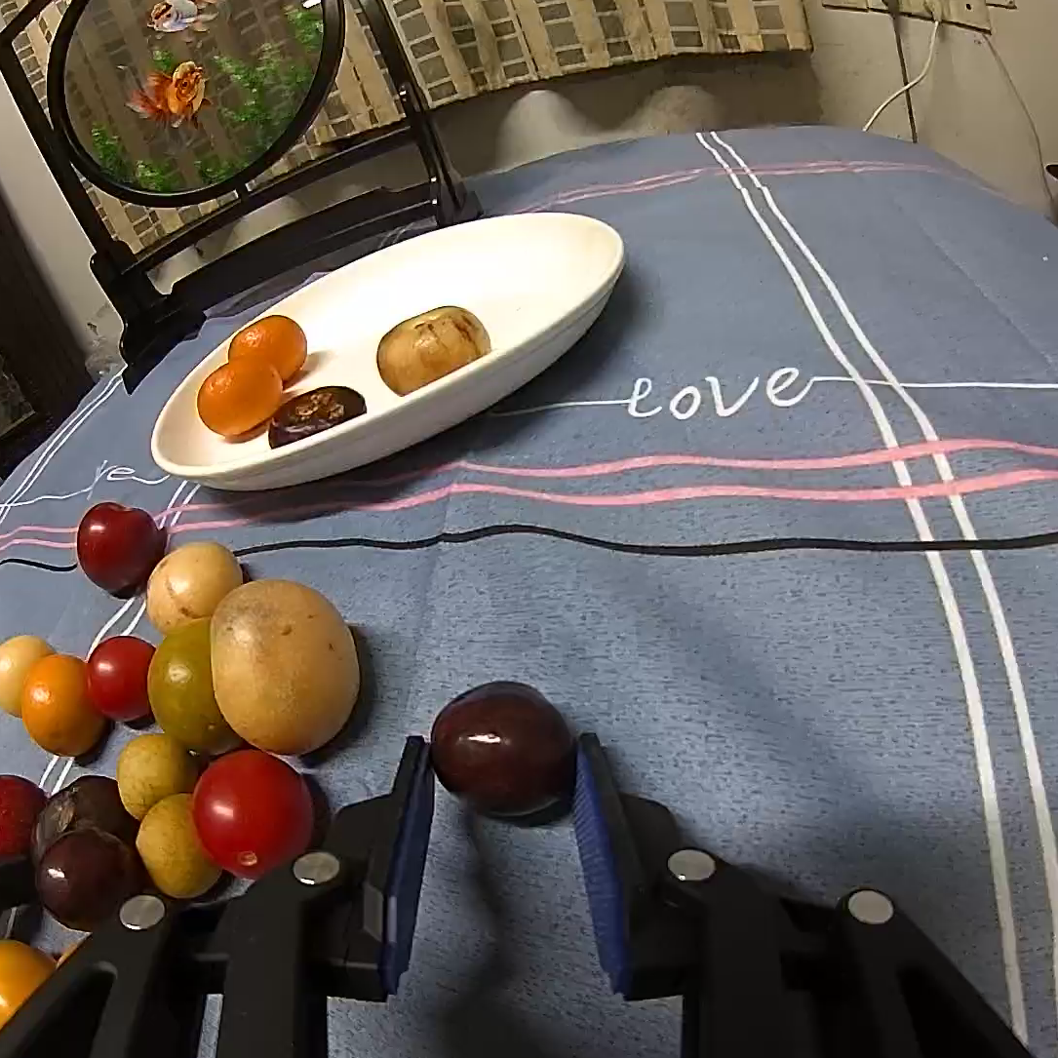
### Give a pixel on the round blue tablecloth, and its distance along the optical axis in cm.
x=807, y=590, 13.4 centimetres

### Can you see a small dark purple plum? (yes/no)
Yes

